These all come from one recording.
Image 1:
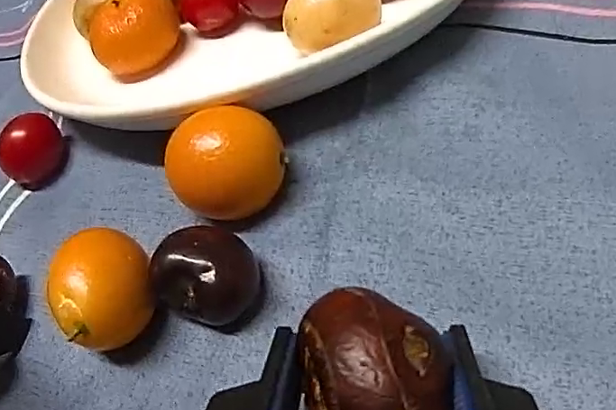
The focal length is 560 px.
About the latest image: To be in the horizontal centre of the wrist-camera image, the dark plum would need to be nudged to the right.
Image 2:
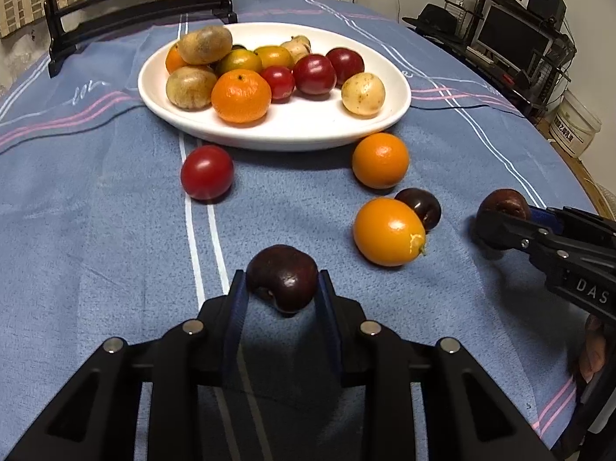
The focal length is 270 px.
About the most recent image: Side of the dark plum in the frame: right.
